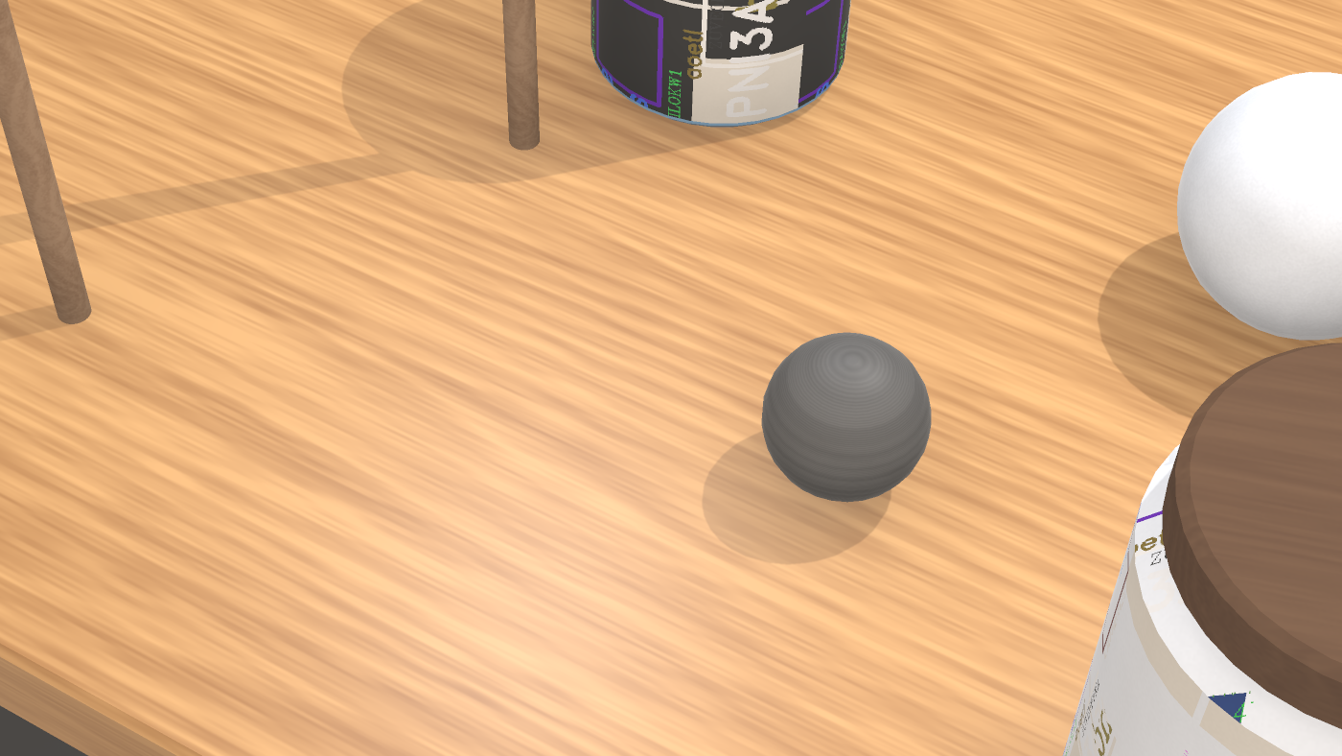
(1) Need depth of the ball at pixel <846, 416> from the camera. Give it in meters. No need to be exact. Use a full sentence.
Solution: The ball at pixel <846, 416> is at a depth of 0.47 metres.
(2) Which object lies further away from the lens, the spot at <873, 398> or the spot at <1128, 643>? Use a full sentence.
Solution: Of the spot at <873, 398> and the spot at <1128, 643>, the one with the larger depth is the spot at <873, 398>.
(3) The spot at <824, 567> — depth, in meters? No need to be exact. Use a full sentence.
Solution: The spot at <824, 567> is at a depth of 0.49 metres.
(4) Quick one: depth of the spot at <8, 59>, in meters? No need to be exact. Use a full sentence.
Solution: The spot at <8, 59> is at a depth of 0.47 metres.
